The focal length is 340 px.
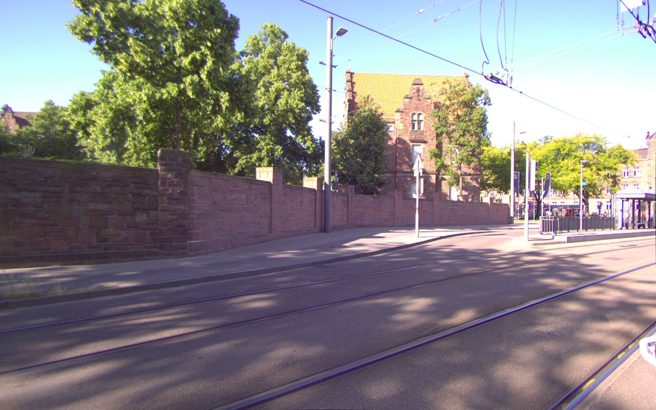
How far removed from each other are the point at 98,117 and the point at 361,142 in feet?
54.7

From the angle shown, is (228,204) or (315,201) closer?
(228,204)

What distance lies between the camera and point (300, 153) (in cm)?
3565

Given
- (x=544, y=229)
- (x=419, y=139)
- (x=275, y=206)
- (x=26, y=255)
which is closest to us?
(x=26, y=255)

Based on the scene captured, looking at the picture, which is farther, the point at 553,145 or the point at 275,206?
the point at 553,145

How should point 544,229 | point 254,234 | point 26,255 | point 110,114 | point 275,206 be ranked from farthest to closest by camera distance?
point 544,229
point 110,114
point 275,206
point 254,234
point 26,255

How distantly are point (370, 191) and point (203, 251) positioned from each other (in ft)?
60.2

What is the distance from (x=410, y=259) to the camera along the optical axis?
390 inches

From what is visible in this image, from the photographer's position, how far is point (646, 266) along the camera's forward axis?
30.0ft

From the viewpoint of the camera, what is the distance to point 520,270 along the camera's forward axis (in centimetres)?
840

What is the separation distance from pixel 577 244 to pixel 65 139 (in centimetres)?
7320

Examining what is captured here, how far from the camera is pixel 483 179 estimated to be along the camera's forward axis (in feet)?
252

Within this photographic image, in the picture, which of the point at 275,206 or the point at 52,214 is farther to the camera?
the point at 275,206

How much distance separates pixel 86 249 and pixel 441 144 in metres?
42.6

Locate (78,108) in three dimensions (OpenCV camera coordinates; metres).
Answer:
(-12.41, -4.67, 16.54)

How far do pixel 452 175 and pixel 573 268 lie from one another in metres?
32.1

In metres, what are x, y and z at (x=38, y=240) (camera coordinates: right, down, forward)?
(-6.51, 0.71, 7.49)

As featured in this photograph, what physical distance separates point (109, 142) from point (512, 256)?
17.1 meters

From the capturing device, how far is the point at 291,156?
111 ft

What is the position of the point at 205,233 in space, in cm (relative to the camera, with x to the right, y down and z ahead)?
(-362, 72, 976)

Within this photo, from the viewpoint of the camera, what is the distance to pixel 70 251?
7.73 m

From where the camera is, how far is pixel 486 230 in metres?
22.7

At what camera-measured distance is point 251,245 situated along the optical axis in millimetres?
11029
